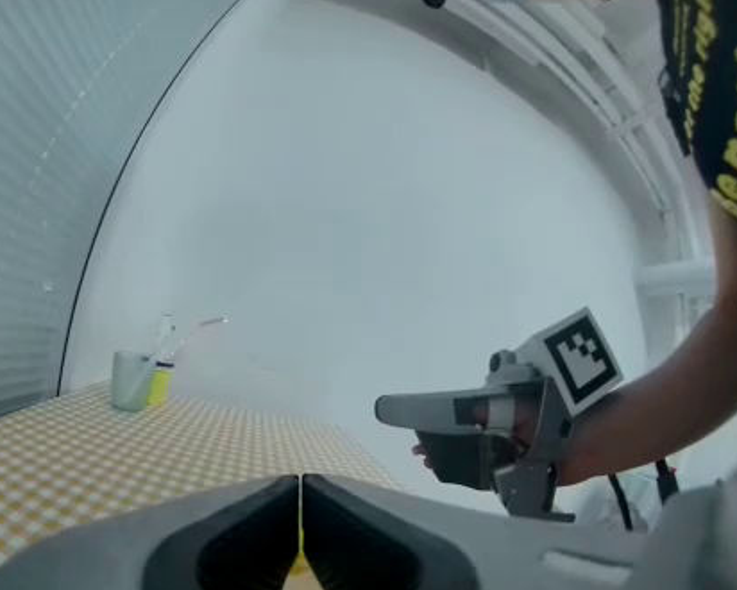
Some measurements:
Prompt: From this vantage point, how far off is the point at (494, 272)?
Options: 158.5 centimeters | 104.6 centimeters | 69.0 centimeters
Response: 104.6 centimeters

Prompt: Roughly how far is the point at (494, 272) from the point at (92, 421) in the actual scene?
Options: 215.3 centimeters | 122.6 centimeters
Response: 122.6 centimeters

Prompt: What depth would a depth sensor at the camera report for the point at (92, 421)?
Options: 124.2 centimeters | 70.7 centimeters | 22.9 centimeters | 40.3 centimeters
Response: 22.9 centimeters

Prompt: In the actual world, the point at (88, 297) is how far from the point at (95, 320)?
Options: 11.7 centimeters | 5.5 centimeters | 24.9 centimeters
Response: 5.5 centimeters

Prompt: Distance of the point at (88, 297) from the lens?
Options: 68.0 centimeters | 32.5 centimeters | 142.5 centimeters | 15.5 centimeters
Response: 32.5 centimeters

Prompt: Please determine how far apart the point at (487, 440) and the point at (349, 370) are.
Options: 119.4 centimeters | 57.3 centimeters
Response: 57.3 centimeters

